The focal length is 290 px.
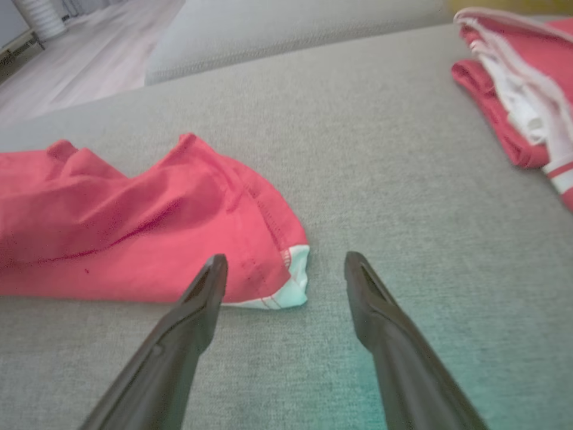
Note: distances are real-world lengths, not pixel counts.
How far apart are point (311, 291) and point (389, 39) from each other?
1.008 feet

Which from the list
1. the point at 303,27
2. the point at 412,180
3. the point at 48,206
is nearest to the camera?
the point at 48,206

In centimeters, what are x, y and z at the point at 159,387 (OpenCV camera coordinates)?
(-2.7, 3.7, 5.9)

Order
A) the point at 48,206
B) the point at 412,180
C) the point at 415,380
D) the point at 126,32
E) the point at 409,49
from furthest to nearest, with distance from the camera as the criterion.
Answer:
the point at 126,32 → the point at 409,49 → the point at 412,180 → the point at 48,206 → the point at 415,380

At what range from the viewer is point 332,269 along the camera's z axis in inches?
5.79

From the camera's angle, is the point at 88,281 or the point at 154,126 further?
the point at 154,126

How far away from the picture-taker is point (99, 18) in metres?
2.71

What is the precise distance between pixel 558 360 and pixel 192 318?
0.14m

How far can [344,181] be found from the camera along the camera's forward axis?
0.18 m

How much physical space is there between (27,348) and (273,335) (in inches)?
5.36

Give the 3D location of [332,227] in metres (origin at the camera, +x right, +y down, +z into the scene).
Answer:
(0.025, 0.007, 0.162)

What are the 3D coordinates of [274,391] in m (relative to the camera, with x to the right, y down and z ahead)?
(-0.005, 0.075, 0.119)

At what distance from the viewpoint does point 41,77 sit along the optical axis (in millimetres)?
1841

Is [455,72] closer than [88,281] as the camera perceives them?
No

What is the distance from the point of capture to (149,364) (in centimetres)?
6.4

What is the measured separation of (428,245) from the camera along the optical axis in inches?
5.79

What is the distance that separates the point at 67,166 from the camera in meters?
0.18

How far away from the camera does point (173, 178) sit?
6.98 inches

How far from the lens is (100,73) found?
164.7cm

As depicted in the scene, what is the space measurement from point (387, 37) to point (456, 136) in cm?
19.7

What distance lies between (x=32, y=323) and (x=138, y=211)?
0.09m

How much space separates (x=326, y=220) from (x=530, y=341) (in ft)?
0.34

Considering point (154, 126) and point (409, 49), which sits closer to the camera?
point (154, 126)
